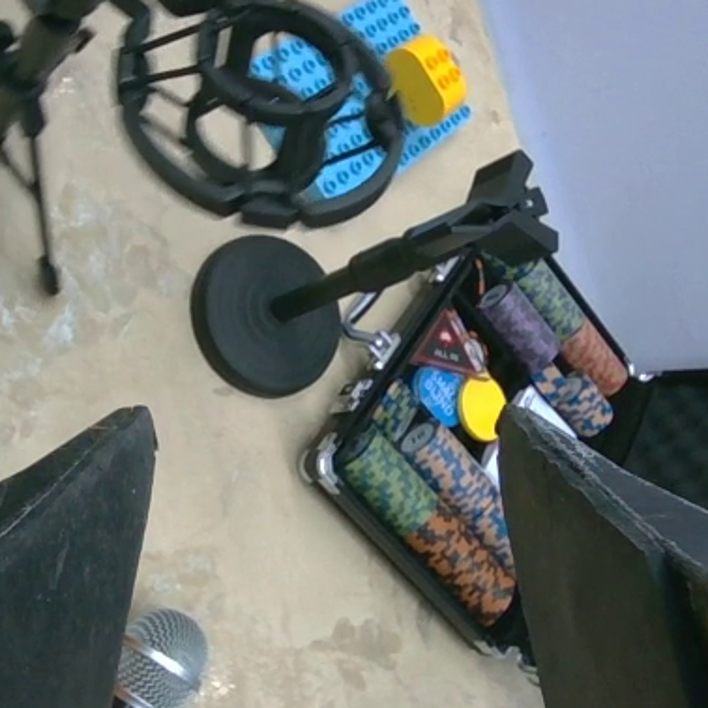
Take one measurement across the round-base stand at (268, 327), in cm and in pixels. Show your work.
Physical size ≈ 10.8 cm
Opposite edges: (232, 240), (296, 392)
Size in pixels = √((296 - 232)² + (392 - 240)²) = 165 px
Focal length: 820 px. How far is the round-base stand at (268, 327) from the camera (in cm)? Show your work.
Depth = focal length · physical size / size in pixels = 820 · 10.8 / 165 = 53.7 cm
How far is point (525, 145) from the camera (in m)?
0.775
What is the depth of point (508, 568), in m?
0.587
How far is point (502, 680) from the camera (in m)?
0.607
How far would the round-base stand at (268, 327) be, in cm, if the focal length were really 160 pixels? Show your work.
Depth = focal length · physical size / size in pixels = 160 · 10.8 / 165 = 10.5 cm
